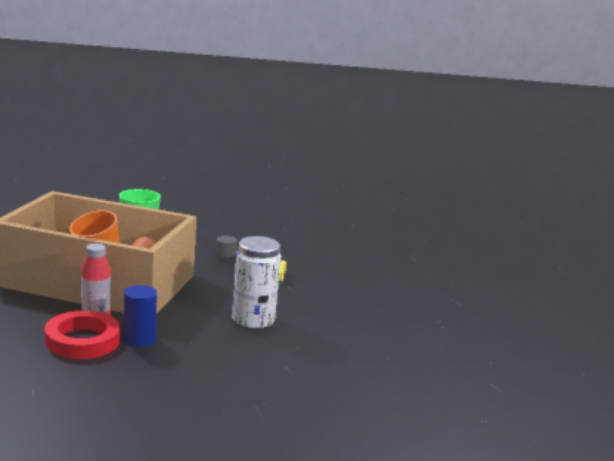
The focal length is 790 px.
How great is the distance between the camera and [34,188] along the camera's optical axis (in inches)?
74.31

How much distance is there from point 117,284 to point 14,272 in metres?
0.199

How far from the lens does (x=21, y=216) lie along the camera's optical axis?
139.3 cm

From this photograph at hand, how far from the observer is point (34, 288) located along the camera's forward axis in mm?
1348

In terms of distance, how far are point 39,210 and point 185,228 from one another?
28.8 cm

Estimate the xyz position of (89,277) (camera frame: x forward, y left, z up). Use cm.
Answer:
(125.1, 35.2, -7.5)

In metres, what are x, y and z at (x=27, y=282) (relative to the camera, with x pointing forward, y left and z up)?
(1.347, 0.489, -0.091)

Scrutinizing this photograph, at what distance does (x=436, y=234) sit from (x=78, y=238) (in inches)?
34.72

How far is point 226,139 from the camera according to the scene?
251.8 centimetres

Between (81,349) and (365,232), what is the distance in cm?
83.1

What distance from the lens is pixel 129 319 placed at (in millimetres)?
1205

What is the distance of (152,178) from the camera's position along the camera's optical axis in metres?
2.059

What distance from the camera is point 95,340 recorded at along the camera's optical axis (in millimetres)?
1172

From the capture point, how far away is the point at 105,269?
1259 millimetres

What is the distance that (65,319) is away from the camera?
122.5 cm

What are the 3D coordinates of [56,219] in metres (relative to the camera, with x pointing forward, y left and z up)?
(1.513, 0.488, 0.022)

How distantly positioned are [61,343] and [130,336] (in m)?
0.109
